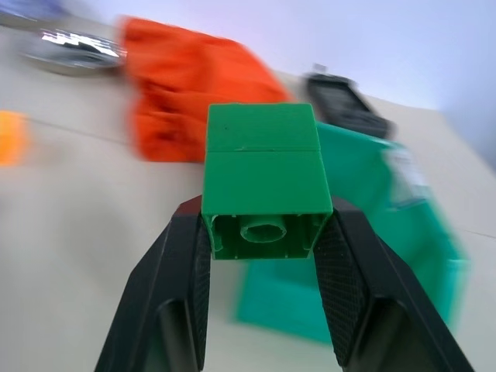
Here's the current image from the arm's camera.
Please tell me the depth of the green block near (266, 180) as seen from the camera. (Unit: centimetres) Seen from the camera, the green block near (266, 180) lies at a depth of 8.2 cm.
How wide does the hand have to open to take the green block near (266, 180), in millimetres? The physical width of the green block near (266, 180) comes out to 33 mm.
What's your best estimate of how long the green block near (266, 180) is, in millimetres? Measured along its longest side, the green block near (266, 180) is about 49 mm.
